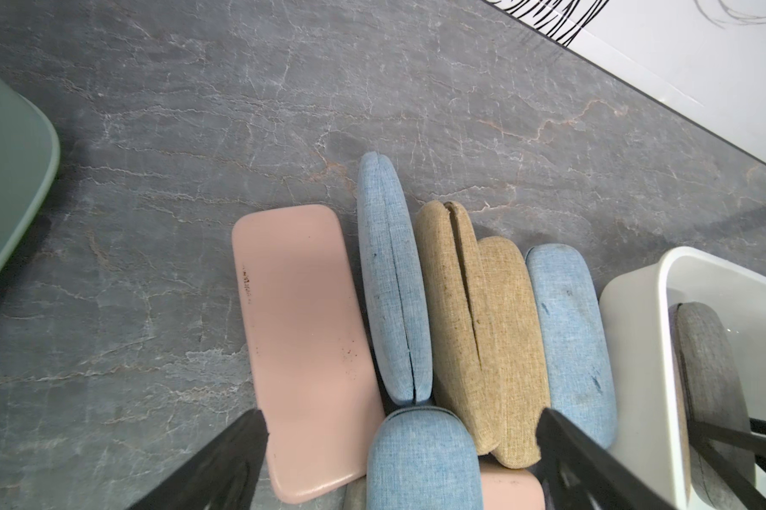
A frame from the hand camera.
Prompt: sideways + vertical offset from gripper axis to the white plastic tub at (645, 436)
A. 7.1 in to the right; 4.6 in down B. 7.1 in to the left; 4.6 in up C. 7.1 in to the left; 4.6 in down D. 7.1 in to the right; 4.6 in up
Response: A

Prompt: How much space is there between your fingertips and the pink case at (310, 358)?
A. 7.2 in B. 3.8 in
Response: B

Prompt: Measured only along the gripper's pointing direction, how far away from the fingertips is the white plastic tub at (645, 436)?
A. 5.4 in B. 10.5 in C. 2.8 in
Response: C

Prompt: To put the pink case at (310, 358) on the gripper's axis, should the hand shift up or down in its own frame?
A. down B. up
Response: A

